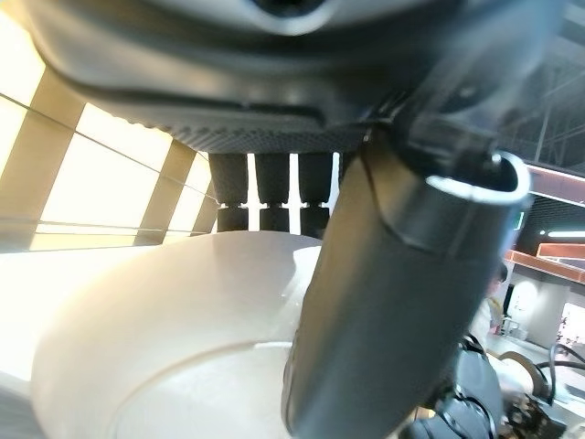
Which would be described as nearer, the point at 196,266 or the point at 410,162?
the point at 410,162

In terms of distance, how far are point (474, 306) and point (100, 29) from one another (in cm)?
8.5

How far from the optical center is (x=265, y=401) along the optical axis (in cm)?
8.9

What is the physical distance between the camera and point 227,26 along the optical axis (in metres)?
0.043

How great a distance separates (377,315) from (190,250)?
0.251 ft

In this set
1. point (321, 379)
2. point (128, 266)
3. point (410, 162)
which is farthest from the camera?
point (128, 266)

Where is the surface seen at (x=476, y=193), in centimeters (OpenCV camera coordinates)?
(3.1, -0.7, 4.9)

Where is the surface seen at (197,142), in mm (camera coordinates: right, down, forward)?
(-30, -25, 79)

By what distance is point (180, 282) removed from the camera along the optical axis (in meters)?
0.099

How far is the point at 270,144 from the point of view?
0.086m

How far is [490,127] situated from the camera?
5.7 cm

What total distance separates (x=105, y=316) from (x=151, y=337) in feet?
0.063

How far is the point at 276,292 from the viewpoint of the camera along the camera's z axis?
9.2cm

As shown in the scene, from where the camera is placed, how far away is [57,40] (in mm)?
45

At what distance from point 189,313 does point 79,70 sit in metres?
0.069

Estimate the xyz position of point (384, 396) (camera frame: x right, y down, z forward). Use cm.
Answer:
(2.1, 4.3, 7.3)

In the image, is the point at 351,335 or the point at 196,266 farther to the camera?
the point at 196,266

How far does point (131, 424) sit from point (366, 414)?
2.75 inches

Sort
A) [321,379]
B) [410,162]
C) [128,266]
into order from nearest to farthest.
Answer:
[410,162] < [321,379] < [128,266]

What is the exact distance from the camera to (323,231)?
13.3cm

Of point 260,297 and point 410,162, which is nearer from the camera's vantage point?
point 410,162

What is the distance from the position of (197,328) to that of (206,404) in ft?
0.076

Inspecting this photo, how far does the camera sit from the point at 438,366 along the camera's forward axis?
0.068 metres
